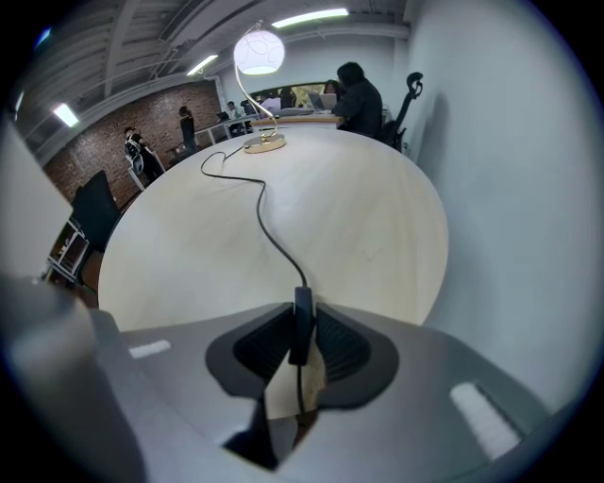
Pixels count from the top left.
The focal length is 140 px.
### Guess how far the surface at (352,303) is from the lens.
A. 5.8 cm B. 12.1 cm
B

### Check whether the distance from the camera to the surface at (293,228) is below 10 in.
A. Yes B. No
A

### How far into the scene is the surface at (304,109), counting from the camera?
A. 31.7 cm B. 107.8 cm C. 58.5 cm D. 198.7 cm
B

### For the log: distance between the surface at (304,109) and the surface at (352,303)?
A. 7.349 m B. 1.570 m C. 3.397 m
B

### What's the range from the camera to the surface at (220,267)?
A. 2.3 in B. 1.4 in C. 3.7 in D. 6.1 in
D

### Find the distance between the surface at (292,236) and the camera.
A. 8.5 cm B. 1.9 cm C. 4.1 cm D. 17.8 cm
D

